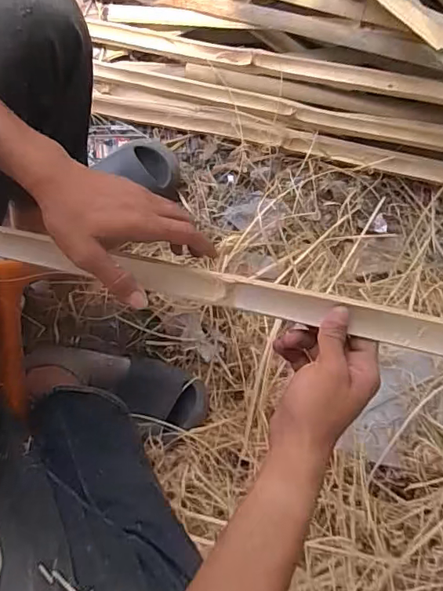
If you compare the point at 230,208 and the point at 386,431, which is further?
the point at 230,208

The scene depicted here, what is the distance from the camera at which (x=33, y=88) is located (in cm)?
40.9

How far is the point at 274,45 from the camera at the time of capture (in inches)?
30.48

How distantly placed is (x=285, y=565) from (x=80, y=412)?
35.4 cm

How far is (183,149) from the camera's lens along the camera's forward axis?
0.827 meters

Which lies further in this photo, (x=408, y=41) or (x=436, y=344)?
(x=408, y=41)

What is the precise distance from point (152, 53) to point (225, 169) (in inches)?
10.51

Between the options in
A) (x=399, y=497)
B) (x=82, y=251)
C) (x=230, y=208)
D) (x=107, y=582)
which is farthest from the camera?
(x=230, y=208)

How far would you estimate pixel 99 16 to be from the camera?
802 mm

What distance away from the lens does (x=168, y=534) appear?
496 mm

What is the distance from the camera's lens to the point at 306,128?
31.37 inches

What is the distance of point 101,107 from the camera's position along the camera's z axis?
796mm

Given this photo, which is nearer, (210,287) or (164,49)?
(210,287)

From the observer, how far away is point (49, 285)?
79.8 centimetres

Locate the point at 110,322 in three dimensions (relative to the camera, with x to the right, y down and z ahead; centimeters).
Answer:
(-19.9, 3.8, 82.0)

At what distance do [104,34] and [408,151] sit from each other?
603mm

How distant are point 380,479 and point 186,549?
0.357 metres

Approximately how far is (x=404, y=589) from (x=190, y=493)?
30.2cm

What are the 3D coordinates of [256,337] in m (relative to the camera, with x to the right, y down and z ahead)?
(0.052, 0.055, 0.767)

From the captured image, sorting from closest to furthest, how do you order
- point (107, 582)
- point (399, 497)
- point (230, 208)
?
1. point (107, 582)
2. point (399, 497)
3. point (230, 208)

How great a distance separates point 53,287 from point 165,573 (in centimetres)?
49.8

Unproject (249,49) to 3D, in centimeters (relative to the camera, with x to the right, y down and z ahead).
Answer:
(5.2, -45.3, 77.4)

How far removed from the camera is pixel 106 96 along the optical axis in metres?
0.793
